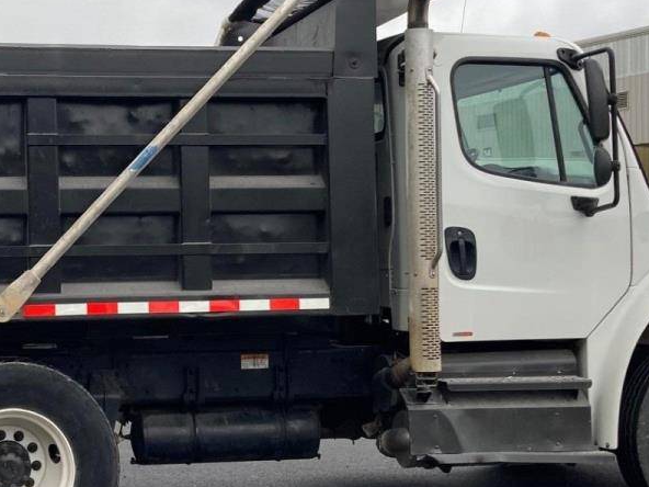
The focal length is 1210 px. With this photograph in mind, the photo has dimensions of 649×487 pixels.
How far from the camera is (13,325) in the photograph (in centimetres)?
594

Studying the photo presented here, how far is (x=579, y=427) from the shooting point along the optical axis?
260 inches

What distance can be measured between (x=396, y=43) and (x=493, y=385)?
74.6 inches

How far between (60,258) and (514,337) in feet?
8.02

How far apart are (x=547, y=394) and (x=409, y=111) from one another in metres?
1.67

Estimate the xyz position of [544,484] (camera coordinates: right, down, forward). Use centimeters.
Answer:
(141, 157, 819)

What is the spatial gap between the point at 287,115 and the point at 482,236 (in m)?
1.21

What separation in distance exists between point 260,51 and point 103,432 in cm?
205

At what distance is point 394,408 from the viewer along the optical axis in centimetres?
660

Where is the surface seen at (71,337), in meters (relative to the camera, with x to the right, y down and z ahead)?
(-1.30, 0.49, 6.15)

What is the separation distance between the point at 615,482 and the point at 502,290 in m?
2.35

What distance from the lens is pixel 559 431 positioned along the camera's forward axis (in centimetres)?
656

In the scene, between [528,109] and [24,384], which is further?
[528,109]

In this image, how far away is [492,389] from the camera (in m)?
6.57

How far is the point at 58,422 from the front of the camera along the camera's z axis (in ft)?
18.8

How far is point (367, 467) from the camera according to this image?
869 centimetres

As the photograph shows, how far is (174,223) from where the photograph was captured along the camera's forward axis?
6.04 metres

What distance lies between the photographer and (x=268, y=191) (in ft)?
20.1

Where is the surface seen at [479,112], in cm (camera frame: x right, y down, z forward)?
(81, -70, 661)

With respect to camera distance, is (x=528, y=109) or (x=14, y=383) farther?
(x=528, y=109)
